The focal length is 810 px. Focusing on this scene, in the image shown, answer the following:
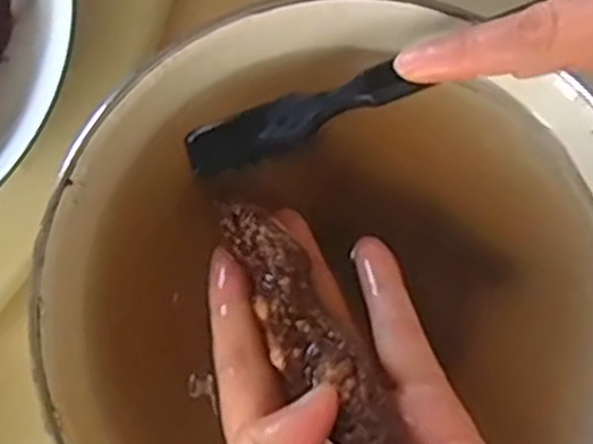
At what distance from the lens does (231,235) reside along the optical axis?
0.28 m

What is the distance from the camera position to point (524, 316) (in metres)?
0.32

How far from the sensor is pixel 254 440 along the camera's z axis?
240 millimetres

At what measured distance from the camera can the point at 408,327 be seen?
0.27 metres

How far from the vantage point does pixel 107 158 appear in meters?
0.27

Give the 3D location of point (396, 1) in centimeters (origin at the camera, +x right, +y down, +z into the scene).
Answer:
(3.4, -7.6, 27.6)

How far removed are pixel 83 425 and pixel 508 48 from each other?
0.17 metres

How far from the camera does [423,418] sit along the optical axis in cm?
25.6

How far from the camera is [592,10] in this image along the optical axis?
229 millimetres

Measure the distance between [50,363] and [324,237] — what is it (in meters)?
0.12

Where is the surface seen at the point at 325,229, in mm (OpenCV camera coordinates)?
(11, 2, 323)

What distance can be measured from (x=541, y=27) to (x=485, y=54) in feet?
0.06

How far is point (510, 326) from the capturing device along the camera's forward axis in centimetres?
31.4

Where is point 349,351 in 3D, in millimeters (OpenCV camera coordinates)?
(15, 39, 256)

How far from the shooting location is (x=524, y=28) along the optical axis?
240mm
